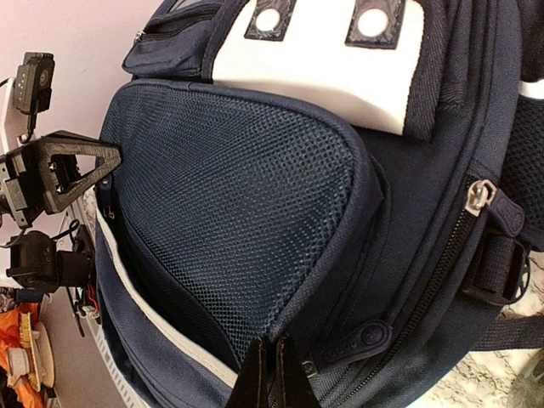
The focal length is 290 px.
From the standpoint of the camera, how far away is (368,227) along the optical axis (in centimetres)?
10.4

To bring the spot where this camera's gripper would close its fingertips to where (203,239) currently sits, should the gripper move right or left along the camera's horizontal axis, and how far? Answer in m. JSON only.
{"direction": "left", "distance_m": 0.028}

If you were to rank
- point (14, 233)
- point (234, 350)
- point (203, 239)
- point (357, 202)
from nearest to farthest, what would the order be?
point (357, 202) < point (234, 350) < point (203, 239) < point (14, 233)

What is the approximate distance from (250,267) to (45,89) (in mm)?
249

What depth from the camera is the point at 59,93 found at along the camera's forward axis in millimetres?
434

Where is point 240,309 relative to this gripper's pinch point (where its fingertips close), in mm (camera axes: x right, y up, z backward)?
(-10, 10, -14)

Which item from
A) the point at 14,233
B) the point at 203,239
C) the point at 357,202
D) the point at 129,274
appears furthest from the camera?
the point at 14,233

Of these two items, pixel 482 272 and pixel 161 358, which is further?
pixel 161 358

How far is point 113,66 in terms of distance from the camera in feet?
1.56

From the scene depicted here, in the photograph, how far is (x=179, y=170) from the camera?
0.486 feet

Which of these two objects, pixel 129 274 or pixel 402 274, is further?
pixel 129 274

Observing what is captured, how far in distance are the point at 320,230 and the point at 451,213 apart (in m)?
0.05

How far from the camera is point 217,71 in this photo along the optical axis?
0.16 meters

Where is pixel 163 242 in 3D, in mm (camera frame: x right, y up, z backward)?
(-55, -22, -151)

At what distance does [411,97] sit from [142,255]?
167 mm

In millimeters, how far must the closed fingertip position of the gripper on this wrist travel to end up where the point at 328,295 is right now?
30

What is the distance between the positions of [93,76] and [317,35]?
517 mm

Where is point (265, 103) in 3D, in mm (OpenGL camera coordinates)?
(0, 40, -113)

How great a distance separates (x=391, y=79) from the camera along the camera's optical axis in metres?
0.10

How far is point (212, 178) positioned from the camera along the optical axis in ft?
0.42

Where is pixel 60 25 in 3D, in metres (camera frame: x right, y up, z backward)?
(-0.361, 0.312, -0.363)

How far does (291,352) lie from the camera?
80mm

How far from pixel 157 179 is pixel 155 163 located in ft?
0.04

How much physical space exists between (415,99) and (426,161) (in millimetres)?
24

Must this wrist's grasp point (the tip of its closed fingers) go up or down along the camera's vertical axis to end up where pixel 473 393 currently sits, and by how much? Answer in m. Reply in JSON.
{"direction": "down", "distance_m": 0.088}

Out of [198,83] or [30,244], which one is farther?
[30,244]

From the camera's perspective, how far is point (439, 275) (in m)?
0.10
